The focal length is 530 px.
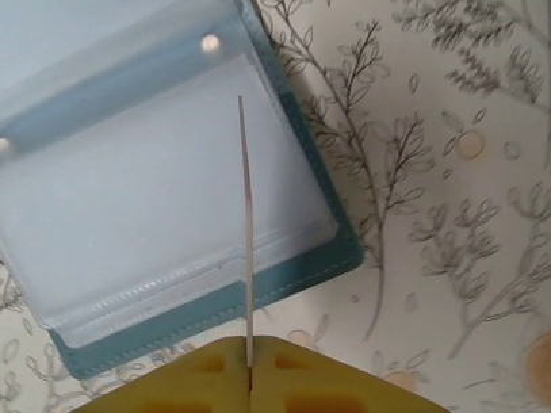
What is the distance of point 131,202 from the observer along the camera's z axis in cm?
14.9

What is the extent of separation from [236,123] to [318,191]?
0.106 ft

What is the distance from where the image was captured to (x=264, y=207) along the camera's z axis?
0.502 feet

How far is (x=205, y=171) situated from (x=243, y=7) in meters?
0.05

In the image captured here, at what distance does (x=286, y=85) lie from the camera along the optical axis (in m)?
0.16

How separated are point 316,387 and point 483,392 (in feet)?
0.52

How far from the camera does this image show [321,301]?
190 millimetres

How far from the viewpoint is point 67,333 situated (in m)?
0.17

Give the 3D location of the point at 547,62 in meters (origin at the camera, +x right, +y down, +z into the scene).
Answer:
(0.083, -0.044, 0.163)

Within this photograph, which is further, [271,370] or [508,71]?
[508,71]

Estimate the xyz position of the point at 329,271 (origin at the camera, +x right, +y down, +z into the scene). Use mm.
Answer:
(16, 20, 166)

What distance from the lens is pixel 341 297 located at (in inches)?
7.47

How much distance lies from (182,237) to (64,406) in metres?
0.10

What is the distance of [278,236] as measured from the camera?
0.516 feet

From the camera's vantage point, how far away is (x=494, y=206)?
18.0 centimetres

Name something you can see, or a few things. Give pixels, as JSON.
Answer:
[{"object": "thin pale credit card", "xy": [249, 257]}]

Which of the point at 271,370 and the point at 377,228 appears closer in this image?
the point at 271,370

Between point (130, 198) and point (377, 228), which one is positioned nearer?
point (130, 198)
